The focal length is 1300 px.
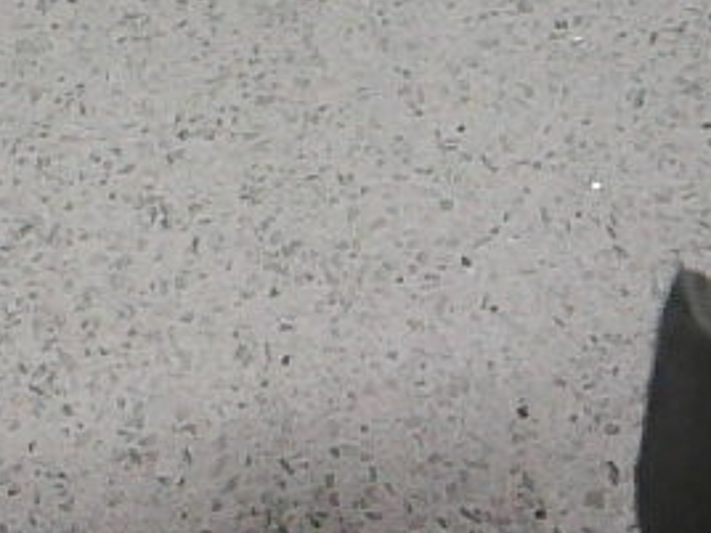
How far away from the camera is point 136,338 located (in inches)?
10.56

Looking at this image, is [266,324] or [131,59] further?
[131,59]

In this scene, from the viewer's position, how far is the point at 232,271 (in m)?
0.275

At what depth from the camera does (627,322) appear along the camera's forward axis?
0.903ft

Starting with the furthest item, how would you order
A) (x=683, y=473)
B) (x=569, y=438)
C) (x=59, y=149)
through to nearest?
(x=59, y=149) > (x=569, y=438) > (x=683, y=473)

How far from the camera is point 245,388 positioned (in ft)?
0.870

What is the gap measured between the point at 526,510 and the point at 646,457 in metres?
0.138

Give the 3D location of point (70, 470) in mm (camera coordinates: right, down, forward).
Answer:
(-55, 39, 257)

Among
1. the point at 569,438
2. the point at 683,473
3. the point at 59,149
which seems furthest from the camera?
the point at 59,149

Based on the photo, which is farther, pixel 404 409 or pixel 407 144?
pixel 407 144

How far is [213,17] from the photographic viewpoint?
0.301m

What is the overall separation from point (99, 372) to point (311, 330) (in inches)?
1.72

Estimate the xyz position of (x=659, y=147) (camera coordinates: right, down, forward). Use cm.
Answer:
(6.8, -2.7, 29.3)

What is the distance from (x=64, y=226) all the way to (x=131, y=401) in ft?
0.137

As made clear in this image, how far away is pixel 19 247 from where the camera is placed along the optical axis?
27.5 cm

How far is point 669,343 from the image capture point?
0.120 m

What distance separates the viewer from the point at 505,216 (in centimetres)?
28.4

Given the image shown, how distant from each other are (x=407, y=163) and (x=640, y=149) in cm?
5.2

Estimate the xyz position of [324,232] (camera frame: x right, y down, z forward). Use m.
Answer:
(-0.007, -0.007, 0.280)

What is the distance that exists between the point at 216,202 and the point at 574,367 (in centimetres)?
8.2

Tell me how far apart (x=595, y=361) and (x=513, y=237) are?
31 mm

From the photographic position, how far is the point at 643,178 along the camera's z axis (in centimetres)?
28.9

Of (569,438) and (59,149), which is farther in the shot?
(59,149)
